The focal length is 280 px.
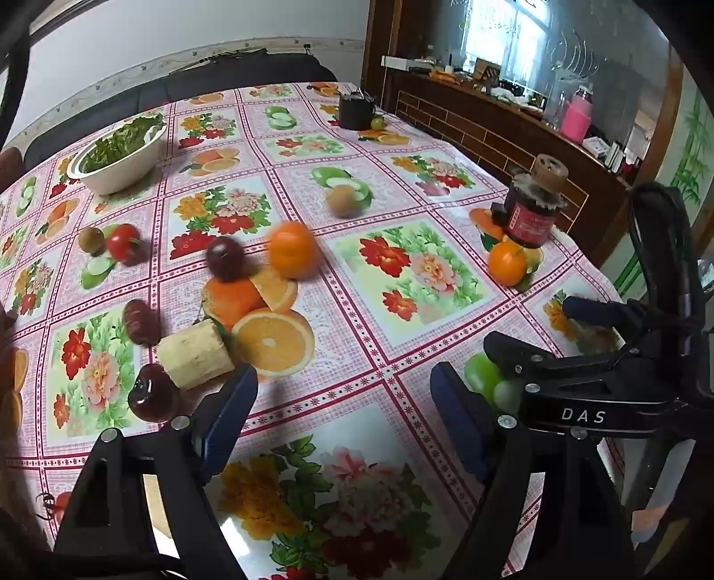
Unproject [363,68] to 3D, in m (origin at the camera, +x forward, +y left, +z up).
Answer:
(1.214, -0.118, 1.307)

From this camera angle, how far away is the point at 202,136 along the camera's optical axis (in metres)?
0.339

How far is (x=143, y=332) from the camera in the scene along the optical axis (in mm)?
137

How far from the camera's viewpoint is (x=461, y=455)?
0.074 metres

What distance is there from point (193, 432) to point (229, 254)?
0.127 m

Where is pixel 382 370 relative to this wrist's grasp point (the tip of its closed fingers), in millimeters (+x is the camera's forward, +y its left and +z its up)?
(15, -22, -8)

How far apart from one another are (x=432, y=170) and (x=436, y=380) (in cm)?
25.9

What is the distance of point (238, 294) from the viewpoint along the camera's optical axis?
17.6 centimetres

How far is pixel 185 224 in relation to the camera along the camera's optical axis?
223 millimetres

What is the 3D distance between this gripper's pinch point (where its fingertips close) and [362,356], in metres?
0.023

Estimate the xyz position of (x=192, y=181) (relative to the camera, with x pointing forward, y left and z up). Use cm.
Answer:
(27.1, 17.9, 13.1)

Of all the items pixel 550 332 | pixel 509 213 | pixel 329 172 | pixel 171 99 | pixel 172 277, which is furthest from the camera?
pixel 171 99

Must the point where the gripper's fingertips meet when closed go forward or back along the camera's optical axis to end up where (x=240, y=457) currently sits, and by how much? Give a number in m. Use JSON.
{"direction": "back", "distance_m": 0.019}

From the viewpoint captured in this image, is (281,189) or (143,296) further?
(281,189)

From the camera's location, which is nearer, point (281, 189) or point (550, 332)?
point (550, 332)

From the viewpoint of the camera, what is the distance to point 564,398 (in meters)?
0.073

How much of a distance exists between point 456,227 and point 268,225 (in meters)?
0.162

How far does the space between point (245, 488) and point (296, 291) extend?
0.406 feet

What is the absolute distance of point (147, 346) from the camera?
5.76 inches

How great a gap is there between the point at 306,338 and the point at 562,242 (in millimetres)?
270

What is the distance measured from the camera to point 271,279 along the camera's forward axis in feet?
0.606

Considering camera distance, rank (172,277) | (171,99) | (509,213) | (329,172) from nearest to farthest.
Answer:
(172,277), (509,213), (329,172), (171,99)

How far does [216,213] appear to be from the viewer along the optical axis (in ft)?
0.757

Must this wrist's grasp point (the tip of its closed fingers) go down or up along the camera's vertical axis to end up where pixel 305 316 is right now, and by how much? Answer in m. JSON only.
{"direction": "up", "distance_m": 0.020}

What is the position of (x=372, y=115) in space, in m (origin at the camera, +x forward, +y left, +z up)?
(0.376, -0.047, 0.285)

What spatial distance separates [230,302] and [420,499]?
0.530 feet

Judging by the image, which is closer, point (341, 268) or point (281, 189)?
point (341, 268)
